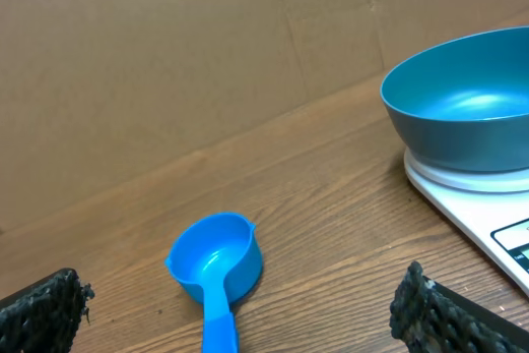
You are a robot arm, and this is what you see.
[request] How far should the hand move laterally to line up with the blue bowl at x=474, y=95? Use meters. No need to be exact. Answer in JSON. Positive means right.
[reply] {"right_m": 0.24}
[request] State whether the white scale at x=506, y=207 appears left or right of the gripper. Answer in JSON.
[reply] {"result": "right"}
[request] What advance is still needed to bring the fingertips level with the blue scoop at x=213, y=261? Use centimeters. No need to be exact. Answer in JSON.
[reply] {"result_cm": 20}
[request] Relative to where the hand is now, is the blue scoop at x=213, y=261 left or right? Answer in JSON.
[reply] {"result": "left"}
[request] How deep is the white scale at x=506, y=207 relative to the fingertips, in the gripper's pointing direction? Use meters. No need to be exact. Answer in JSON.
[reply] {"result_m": 0.14}
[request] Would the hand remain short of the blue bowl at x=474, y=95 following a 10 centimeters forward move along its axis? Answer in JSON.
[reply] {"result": true}
